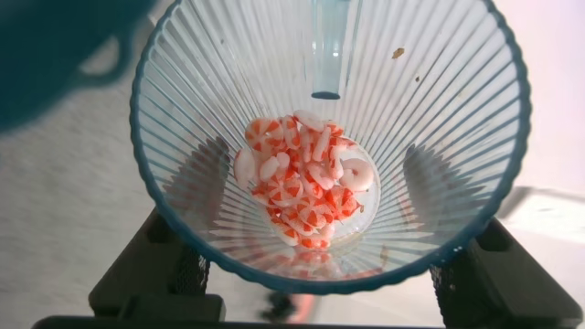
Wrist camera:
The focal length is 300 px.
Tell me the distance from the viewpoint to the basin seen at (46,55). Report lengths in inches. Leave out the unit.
7.8
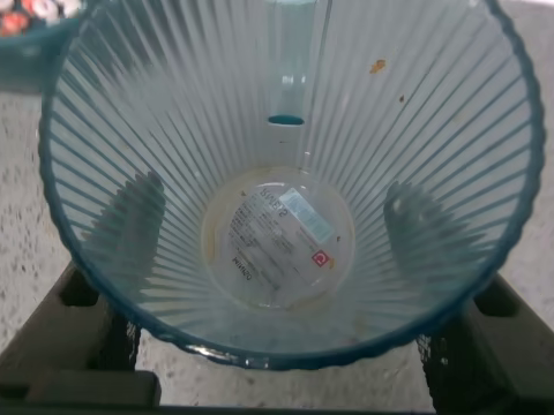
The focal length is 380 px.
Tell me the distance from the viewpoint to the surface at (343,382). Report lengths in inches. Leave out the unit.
8.1
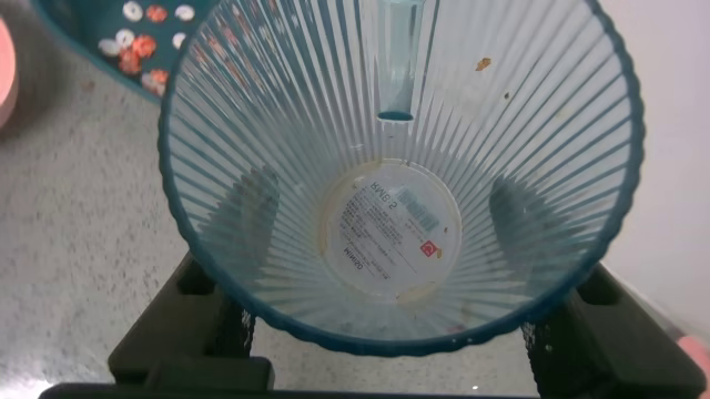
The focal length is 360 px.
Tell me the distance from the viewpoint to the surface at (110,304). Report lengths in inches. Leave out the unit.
12.0
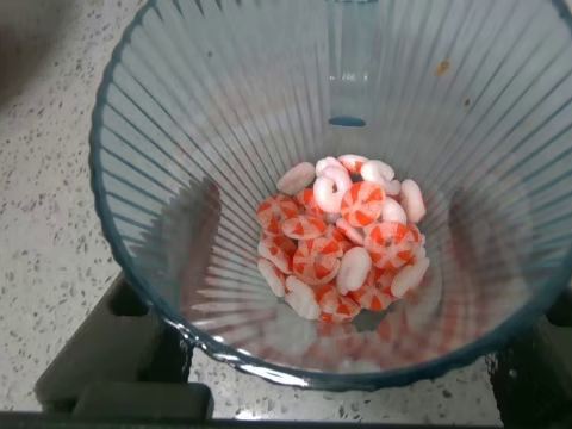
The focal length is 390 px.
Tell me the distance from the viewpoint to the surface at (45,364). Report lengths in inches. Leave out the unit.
6.8
